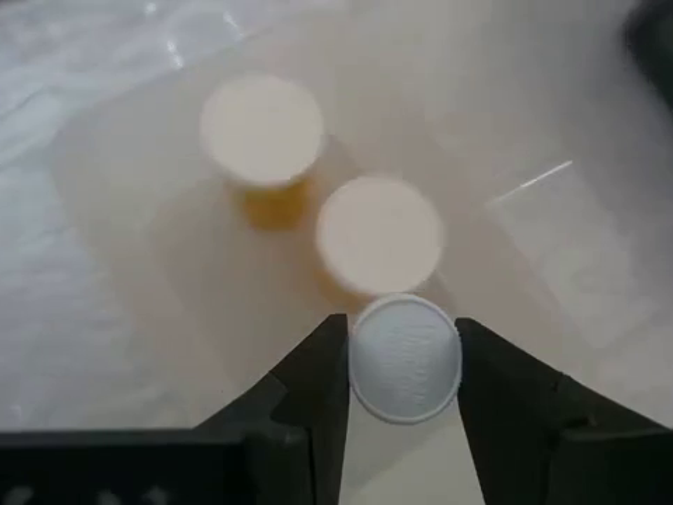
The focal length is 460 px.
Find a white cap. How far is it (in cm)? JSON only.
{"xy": [262, 119], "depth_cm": 17.8}
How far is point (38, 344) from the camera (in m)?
0.21
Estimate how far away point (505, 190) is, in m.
0.27
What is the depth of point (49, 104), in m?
0.24
